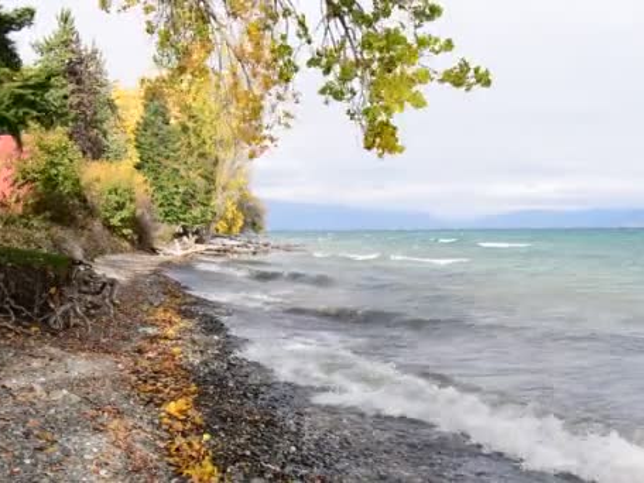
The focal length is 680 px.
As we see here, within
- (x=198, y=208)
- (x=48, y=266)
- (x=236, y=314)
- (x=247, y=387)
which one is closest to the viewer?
(x=247, y=387)

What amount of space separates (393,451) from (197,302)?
13945 millimetres

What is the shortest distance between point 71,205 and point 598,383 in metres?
23.6

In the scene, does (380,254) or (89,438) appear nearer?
(89,438)

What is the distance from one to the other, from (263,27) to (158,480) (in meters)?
4.98

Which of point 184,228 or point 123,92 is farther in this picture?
point 123,92

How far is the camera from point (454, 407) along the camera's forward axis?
37.3 ft

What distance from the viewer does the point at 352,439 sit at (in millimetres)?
9213

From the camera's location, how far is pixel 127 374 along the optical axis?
10.6 meters

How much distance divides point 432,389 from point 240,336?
593cm

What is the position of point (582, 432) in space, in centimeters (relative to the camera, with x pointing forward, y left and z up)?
(1053, -397, -292)

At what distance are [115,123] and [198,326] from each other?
36410 millimetres

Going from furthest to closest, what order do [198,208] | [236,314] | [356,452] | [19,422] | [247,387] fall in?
1. [198,208]
2. [236,314]
3. [247,387]
4. [356,452]
5. [19,422]

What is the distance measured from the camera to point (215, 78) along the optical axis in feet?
30.8

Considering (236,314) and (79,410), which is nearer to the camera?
(79,410)

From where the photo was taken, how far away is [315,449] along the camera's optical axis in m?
8.58

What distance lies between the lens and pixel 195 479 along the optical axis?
6839 millimetres

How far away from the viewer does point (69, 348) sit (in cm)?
1179

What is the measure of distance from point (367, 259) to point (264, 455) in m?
54.8

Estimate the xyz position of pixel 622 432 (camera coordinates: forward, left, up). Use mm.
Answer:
(10647, -4605, -2941)

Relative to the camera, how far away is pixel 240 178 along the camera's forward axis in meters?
55.0

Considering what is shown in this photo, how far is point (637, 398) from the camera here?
12650mm

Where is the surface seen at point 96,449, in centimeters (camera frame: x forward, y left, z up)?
(694, 233, -215)
